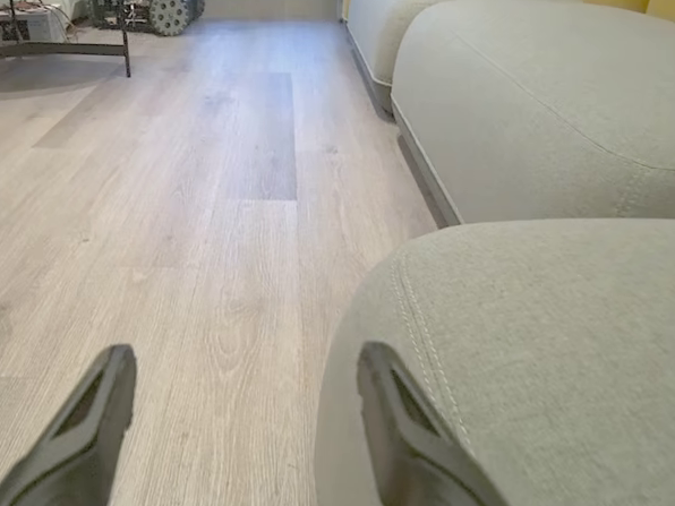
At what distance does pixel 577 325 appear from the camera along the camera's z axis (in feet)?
1.099

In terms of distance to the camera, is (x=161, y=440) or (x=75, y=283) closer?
(x=161, y=440)

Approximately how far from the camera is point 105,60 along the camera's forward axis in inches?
95.09

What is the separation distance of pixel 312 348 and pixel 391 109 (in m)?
1.148

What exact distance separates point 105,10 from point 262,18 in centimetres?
92.4

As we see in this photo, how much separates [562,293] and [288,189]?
1.032 meters

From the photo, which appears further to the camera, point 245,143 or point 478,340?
point 245,143

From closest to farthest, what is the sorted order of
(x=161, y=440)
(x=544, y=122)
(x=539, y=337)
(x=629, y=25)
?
(x=539, y=337), (x=161, y=440), (x=544, y=122), (x=629, y=25)

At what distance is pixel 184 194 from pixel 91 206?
0.213 m

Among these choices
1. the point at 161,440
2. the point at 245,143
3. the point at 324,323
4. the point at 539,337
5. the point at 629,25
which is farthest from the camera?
the point at 245,143

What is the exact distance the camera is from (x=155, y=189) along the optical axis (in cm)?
130.4

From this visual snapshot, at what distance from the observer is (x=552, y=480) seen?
0.252 m

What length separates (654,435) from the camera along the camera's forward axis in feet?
0.866

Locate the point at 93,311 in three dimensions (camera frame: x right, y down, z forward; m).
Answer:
(-0.398, 0.098, 0.880)

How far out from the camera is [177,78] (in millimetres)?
2191

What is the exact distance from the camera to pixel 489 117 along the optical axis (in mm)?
931

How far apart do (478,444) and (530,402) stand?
35mm

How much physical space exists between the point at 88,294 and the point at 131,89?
133.1 centimetres

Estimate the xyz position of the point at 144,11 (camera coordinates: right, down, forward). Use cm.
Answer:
(-104.6, -131.6, 300.3)

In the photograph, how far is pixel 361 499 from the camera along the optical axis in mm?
323

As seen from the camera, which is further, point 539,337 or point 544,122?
point 544,122

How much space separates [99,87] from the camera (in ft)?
6.644

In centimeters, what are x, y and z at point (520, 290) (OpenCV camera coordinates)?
(11.0, 2.4, 37.1)
